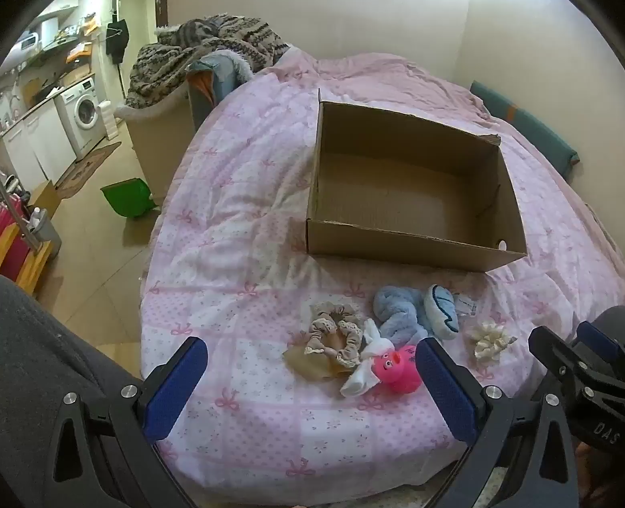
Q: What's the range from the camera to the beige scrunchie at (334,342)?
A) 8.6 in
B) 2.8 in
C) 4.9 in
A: A
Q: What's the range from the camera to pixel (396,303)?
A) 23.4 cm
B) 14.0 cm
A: A
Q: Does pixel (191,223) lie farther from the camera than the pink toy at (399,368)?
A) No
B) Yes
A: B
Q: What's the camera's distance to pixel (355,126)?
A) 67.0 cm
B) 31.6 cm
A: B
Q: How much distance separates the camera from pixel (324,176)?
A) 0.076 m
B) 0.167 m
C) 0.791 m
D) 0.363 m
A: D
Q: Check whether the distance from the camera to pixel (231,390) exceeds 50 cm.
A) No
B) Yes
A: A
